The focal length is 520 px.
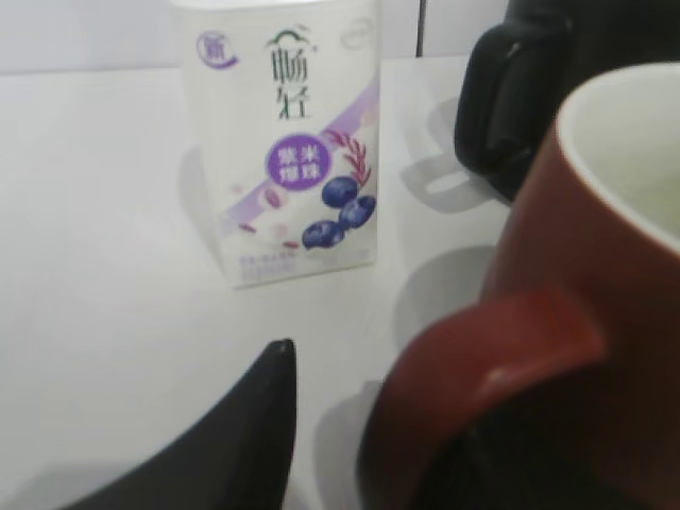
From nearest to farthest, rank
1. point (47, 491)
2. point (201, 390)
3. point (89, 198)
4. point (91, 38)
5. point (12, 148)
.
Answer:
point (47, 491)
point (201, 390)
point (89, 198)
point (12, 148)
point (91, 38)

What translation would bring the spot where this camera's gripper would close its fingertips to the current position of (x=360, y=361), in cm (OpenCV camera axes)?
(0.3, 0.2, 3.6)

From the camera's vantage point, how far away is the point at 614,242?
0.085 m

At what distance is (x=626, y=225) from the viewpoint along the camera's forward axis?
83mm

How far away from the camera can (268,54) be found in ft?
0.434

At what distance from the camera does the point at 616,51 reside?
0.542 ft

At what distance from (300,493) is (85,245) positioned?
12.6cm

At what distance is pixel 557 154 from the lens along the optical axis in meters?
0.102

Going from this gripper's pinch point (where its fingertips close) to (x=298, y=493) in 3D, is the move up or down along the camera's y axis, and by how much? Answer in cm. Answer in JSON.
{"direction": "down", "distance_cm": 2.7}

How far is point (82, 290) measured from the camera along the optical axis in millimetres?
181

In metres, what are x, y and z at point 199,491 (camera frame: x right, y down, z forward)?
(-0.017, 0.031, 0.064)

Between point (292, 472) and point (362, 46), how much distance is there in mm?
111

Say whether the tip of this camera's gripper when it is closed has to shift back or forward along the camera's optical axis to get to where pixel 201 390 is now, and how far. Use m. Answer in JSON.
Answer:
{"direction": "forward", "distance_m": 0.030}

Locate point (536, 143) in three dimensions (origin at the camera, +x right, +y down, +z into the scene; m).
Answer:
(0.072, -0.035, 0.195)

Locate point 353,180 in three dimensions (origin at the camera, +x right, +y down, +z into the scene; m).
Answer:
(0.004, -0.018, 0.162)

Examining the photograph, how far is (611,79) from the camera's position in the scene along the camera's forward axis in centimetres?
11.8

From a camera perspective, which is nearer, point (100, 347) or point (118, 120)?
point (100, 347)

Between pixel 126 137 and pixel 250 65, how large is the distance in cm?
15.2

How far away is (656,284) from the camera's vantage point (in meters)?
0.079

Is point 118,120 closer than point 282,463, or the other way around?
point 282,463

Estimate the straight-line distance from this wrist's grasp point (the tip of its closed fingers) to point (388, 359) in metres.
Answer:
0.039

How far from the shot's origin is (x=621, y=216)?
0.084 meters

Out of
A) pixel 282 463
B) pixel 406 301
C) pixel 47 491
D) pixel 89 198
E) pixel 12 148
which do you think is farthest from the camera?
pixel 12 148

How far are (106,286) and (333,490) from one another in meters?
0.106

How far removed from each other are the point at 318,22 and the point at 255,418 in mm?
95

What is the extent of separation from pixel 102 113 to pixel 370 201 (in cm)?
18.3

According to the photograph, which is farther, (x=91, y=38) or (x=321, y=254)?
(x=91, y=38)
